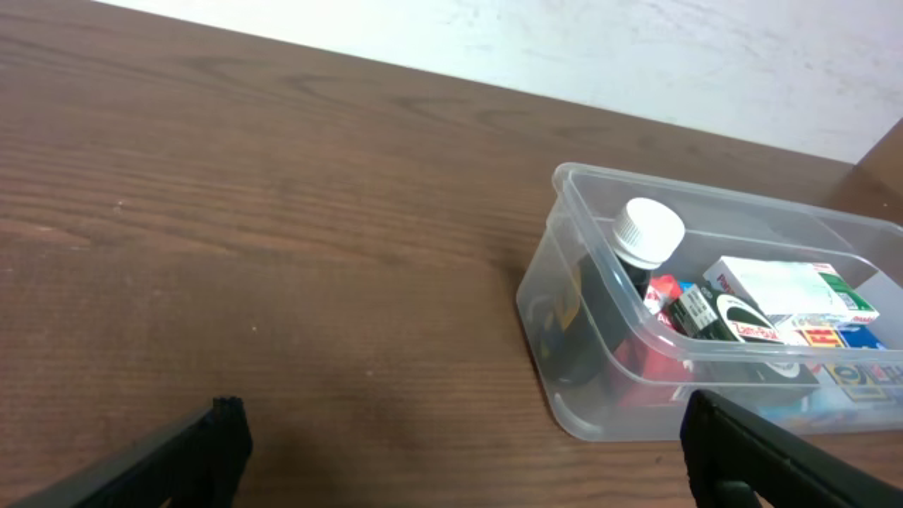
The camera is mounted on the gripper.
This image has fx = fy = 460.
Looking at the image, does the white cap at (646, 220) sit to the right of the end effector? Yes.
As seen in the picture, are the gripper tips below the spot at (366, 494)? No.
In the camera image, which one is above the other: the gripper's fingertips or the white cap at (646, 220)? The white cap at (646, 220).
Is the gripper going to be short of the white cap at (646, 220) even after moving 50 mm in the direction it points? Yes.
